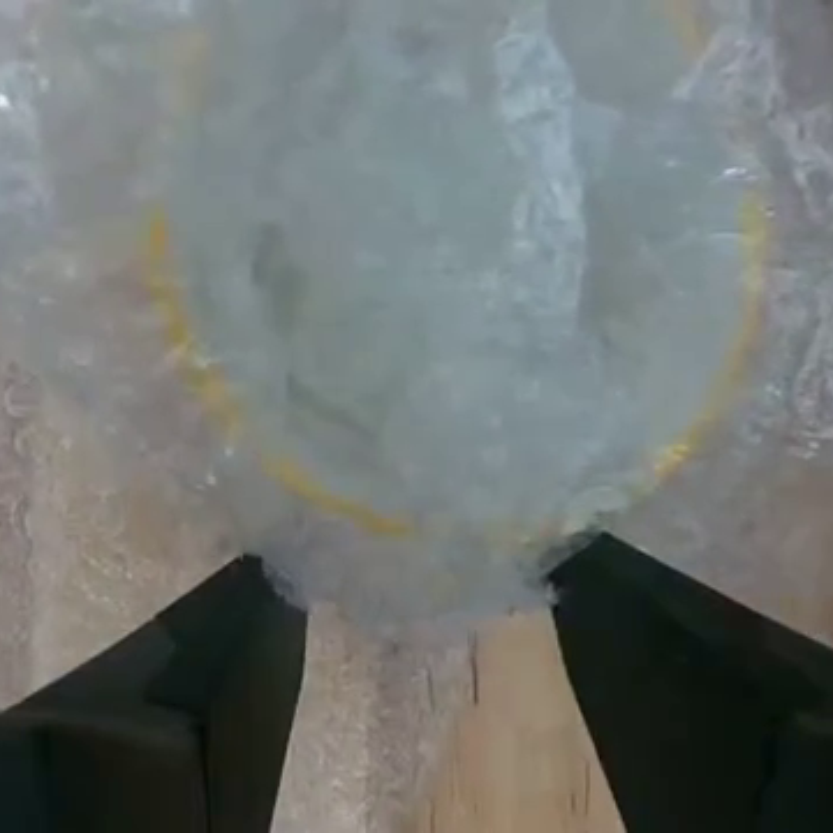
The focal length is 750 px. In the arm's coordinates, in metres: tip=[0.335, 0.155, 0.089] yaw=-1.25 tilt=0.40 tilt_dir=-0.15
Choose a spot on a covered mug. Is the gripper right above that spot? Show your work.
Covered mug: pixel (447, 304)
Going straight down, the gripper lands at: (323, 483)
Error right in the image: about 0.007 m
Error up in the image: about 0.038 m
Image right, in the arm's axes = (cos(yaw), sin(yaw)) = (cos(-1.25), sin(-1.25)) = (0.315, -0.949)
Image up, in the arm's axes = (-sin(yaw), cos(yaw)) = (0.949, 0.315)
Move = error right * image right + error up * image up = 0.007 * (0.315, -0.949) + 0.038 * (0.949, 0.315) = (0.038, 0.005) m
New position = tip + move = (0.335, 0.155) + (0.038, 0.005) = (0.373, 0.160) m
Length of the move = sqrt(0.038^2 + 0.005^2) = 0.038 m
Lined up (within 0.02 m)? 0.038 >= 0.02, so no
